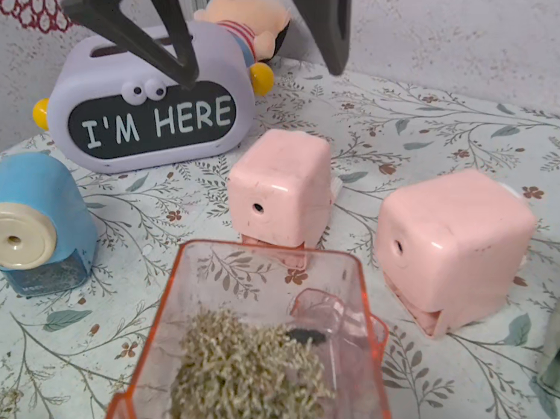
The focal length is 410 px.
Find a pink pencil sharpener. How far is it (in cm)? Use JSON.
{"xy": [456, 224], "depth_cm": 20.8}
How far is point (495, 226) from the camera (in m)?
0.21
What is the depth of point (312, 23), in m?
0.17
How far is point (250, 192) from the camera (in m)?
0.26
